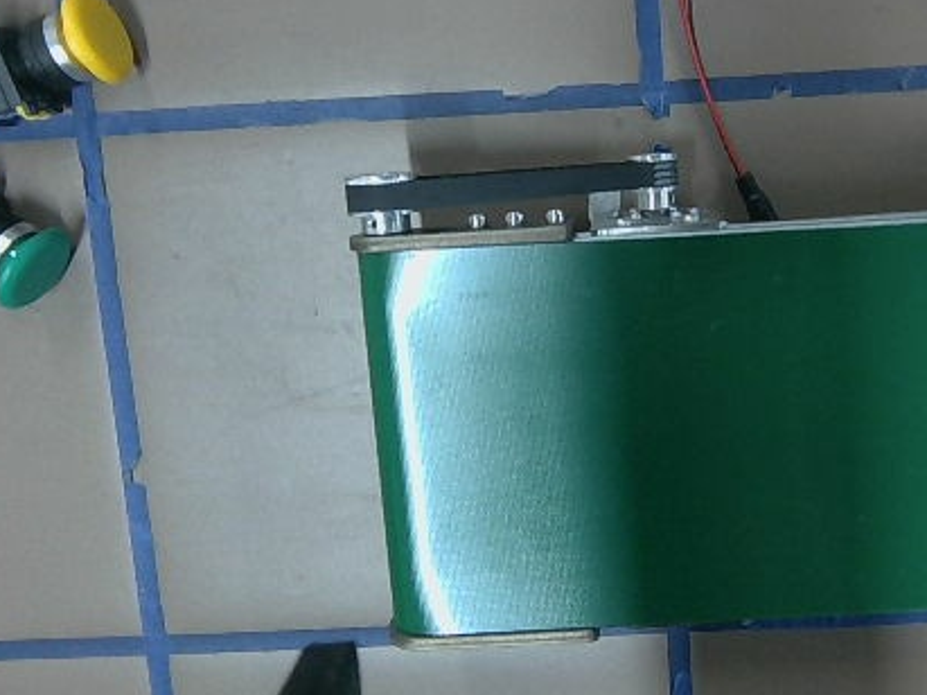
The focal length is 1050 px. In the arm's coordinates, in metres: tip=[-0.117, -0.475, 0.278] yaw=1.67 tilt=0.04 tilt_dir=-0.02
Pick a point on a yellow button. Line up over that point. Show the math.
Yellow button: at (84, 30)
Where the gripper would land: (631, 347)
Error right in the image ~ -0.210 m
Error up in the image ~ 0.122 m
Image right, in the arm's axes = (cos(yaw), sin(yaw)) = (cos(1.67), sin(1.67)) = (-0.099, 0.995)
Image up, in the arm's axes = (-sin(yaw), cos(yaw)) = (-0.995, -0.099)
Move = error right * image right + error up * image up = -0.210 * (-0.099, 0.995) + 0.122 * (-0.995, -0.099) = (-0.101, -0.221) m
Target = tip + move = (-0.117, -0.475) + (-0.101, -0.221) = (-0.218, -0.696) m
Length of the move = sqrt((-0.101)**2 + (-0.221)**2) = 0.243 m
Lined up before the move (within 0.02 m)? 0.243 >= 0.02, so no
